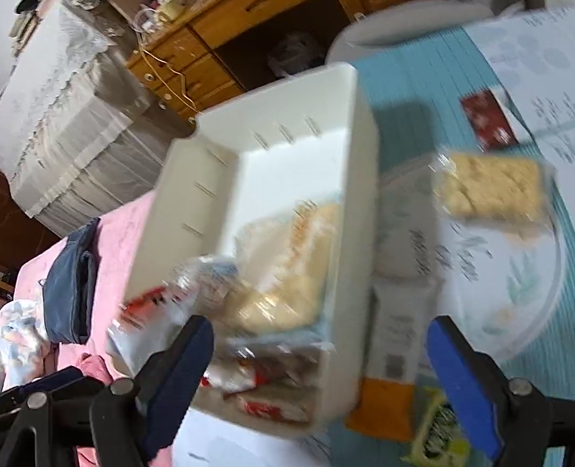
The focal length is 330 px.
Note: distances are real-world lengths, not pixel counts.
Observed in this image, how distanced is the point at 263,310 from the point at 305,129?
0.793 feet

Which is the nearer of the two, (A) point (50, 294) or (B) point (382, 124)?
(B) point (382, 124)

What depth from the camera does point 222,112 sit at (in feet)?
1.23

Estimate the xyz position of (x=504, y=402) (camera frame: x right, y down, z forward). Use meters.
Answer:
(0.054, 0.043, 0.061)

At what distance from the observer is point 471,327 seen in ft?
0.70

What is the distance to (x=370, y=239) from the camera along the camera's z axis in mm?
271

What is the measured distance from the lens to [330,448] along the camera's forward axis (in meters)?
0.23

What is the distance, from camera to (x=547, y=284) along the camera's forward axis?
0.624ft

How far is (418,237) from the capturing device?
0.27 m

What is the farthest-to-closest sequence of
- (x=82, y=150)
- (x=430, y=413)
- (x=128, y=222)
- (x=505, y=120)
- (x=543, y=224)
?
(x=82, y=150)
(x=128, y=222)
(x=505, y=120)
(x=543, y=224)
(x=430, y=413)

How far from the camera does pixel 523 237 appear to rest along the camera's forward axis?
0.21m

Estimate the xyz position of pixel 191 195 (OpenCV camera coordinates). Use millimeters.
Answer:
(-126, -49, 411)

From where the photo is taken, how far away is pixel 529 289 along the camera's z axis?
7.77 inches

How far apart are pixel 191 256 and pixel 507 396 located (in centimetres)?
38.4

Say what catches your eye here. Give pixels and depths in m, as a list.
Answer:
- rice cracker (492, 190): 0.217 m

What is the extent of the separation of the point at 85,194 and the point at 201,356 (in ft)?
6.33

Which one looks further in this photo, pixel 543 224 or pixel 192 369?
pixel 543 224

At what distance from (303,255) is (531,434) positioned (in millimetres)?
193
